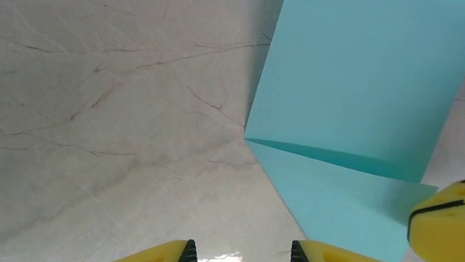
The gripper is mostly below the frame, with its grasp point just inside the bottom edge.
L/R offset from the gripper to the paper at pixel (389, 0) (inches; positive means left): -2.6
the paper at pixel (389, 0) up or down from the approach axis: up
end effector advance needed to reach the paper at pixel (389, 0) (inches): 3.8
